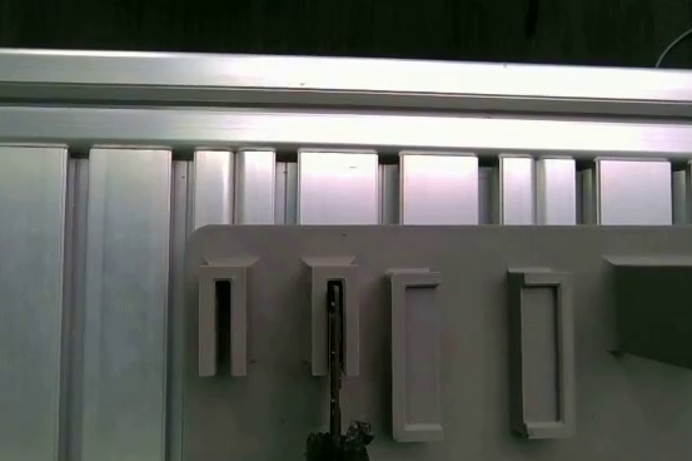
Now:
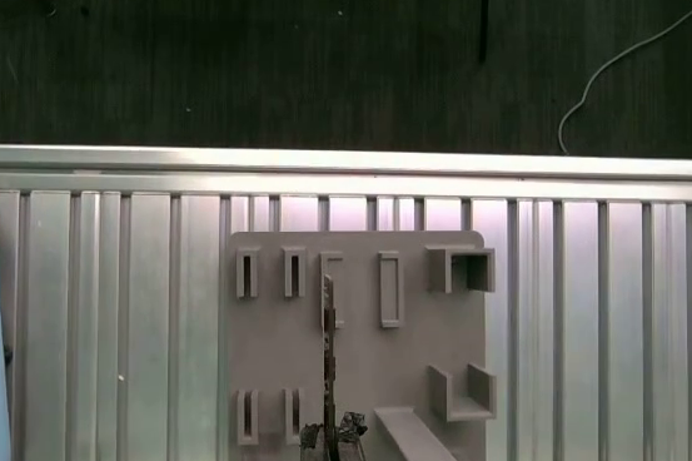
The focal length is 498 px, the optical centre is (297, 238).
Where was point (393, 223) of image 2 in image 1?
[533, 209]
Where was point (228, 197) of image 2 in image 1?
[189, 152]
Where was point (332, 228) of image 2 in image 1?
[407, 219]
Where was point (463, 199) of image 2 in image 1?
[675, 162]
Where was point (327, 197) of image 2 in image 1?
[396, 154]
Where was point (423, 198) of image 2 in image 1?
[594, 158]
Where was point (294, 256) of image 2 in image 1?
[333, 280]
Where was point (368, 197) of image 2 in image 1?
[482, 155]
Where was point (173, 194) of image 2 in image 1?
[74, 147]
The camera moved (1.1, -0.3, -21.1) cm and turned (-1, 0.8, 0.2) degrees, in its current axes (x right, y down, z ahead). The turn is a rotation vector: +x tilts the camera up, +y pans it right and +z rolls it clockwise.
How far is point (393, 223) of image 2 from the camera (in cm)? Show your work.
Same point in image 1: (533, 209)
Lens distortion: small
With the camera's turn undone = (533, 209) rotated by (1, -0.8, -0.2) degrees = (525, 200)
Disparity in x = 525 - 393 = 132 px
Pixels from centre = 525 - 297 = 228 px
Depth = (focal length * move right - pixels from centre * move ahead) / disparity = (498 * 1.1 - 228 * (-21.1)) / 132 = (547.8 - (-4810.8)) / 132 = 5358.6 / 132 = 40.6 cm
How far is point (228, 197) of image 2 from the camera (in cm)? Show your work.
Same point in image 1: (189, 152)
Lens distortion: small
With the camera's turn undone = (189, 152) rotated by (1, -0.8, -0.2) degrees = (181, 143)
Disparity in y = 143 - 197 = -54 px
Pixels from centre = 143 - 238 = -95 px
Depth = (focal length * move down - pixels from centre * move ahead) / disparity = (498 * (-0.3) - (-95) * (-21.1)) / (-54) = (-149.4 - 2004.5) / (-54) = -2153.9 / (-54) = 39.9 cm
